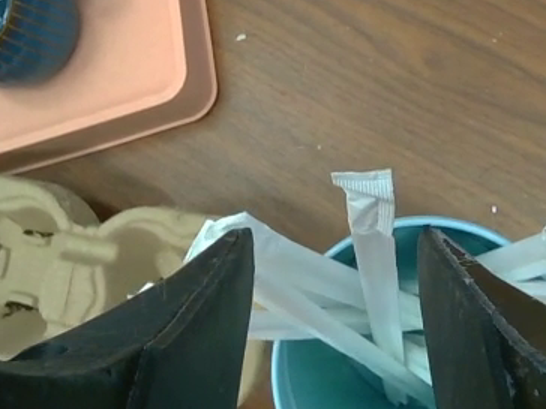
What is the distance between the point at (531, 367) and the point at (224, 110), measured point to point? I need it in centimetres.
33.0 centimetres
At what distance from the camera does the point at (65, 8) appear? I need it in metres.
0.361 metres
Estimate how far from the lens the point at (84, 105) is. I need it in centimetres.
38.4 centimetres
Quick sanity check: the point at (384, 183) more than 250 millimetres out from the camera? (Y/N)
N
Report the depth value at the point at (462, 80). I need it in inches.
13.5 inches
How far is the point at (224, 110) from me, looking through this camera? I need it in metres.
0.379 metres
